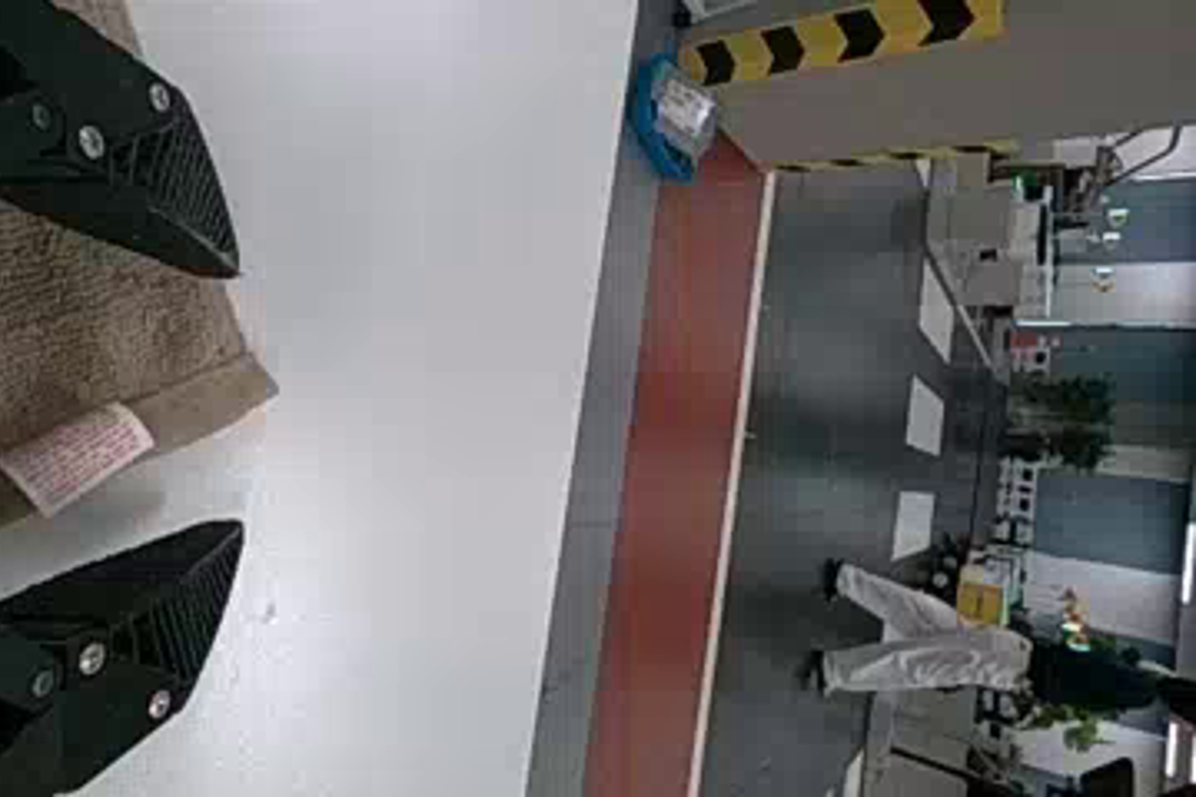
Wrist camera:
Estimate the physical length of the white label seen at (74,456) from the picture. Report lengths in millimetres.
About 32 mm
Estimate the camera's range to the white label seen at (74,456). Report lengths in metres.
About 0.179 m
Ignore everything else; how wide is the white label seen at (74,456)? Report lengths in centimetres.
About 1.7 cm
